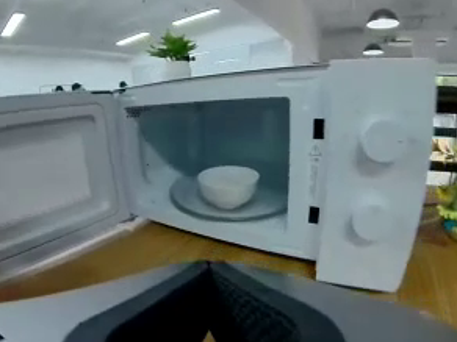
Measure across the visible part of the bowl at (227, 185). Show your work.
Actual size ~ 8.8 cm
Edge pixels: (199, 188), (255, 188)
Size in pixels = 255 - 199 = 56 px
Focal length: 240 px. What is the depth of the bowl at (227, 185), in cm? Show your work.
Depth = focal length * actual size / size in pixels = 240 * 8.8 / 56 = 37.7 cm
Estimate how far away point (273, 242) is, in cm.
29.9
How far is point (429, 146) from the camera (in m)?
0.165
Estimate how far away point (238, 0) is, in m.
2.279
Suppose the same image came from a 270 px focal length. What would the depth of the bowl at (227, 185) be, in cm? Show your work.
Depth = focal length * actual size / size in pixels = 270 * 8.8 / 56 = 42.4 cm
